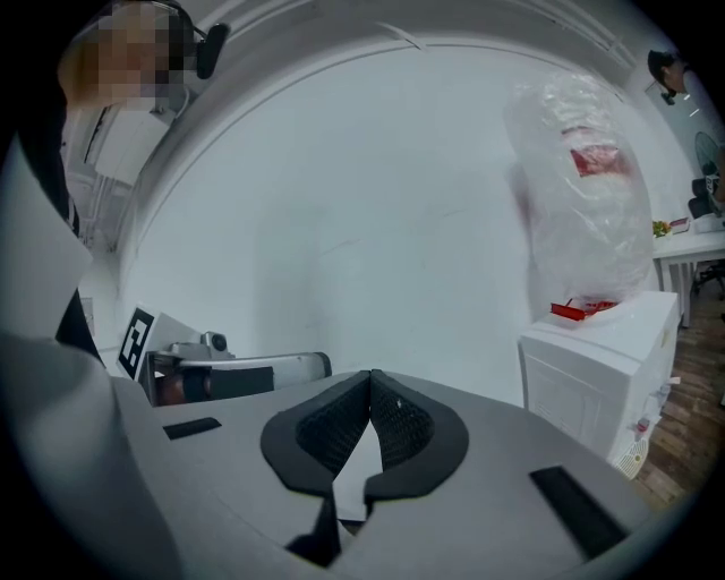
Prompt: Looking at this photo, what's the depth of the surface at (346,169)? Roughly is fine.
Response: Around 418 mm

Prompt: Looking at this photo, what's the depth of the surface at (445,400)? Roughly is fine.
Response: Around 66 mm

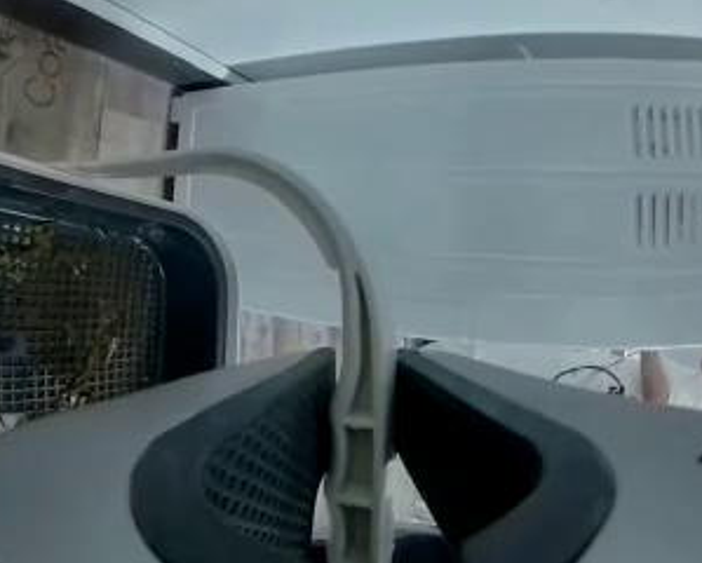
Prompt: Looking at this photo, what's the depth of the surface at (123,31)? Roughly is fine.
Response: Around 237 mm

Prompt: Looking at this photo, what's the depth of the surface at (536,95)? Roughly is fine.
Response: Around 261 mm

